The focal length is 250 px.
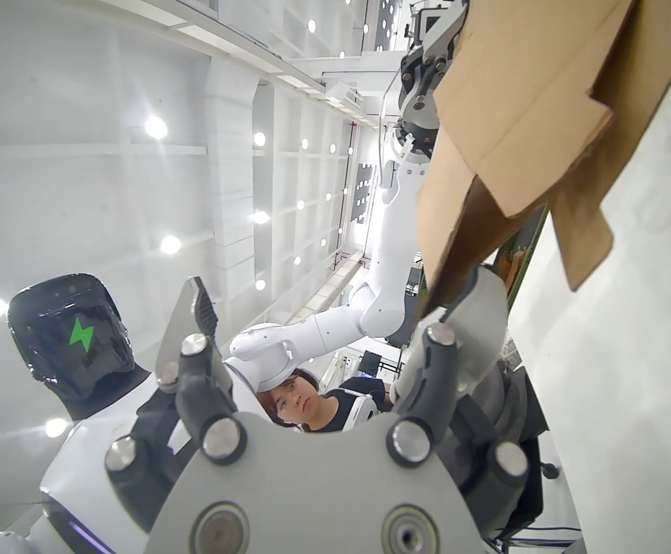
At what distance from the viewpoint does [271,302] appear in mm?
5052

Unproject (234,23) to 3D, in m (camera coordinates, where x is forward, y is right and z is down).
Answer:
(2.973, -1.260, -2.995)

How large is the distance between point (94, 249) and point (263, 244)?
2385 mm

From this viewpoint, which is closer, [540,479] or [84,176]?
[540,479]

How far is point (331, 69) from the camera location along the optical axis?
365.8 cm

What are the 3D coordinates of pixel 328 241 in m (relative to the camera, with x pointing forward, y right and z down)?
(6.060, -0.123, -0.501)

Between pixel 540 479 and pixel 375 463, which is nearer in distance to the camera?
pixel 375 463

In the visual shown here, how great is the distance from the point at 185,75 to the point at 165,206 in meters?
1.69

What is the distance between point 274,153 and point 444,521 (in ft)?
15.07

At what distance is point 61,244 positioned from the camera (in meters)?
2.49

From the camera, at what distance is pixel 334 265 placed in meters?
6.37

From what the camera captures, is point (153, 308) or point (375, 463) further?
point (153, 308)

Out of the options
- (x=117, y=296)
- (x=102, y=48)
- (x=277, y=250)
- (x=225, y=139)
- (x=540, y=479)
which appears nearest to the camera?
(x=540, y=479)

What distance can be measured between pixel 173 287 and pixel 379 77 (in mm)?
4277

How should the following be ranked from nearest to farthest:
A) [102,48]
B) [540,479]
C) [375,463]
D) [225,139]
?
[375,463] → [540,479] → [102,48] → [225,139]

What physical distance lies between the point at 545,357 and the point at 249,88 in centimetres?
439.6

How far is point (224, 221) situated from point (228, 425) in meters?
4.12

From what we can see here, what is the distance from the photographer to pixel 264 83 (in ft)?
12.42

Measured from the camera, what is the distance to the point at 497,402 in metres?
0.49

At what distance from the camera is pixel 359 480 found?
0.05 meters

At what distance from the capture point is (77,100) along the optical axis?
230.0cm

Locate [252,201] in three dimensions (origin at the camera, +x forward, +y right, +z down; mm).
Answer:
(4249, -1373, -1030)

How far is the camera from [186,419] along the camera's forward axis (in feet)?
0.21
